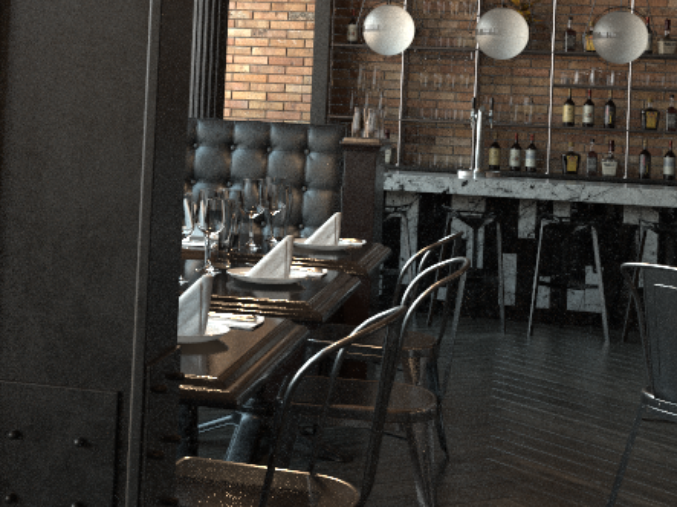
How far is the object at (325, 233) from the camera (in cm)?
498.7
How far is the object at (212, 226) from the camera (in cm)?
406.2
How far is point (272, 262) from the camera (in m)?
3.84
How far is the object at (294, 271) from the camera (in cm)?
415.7
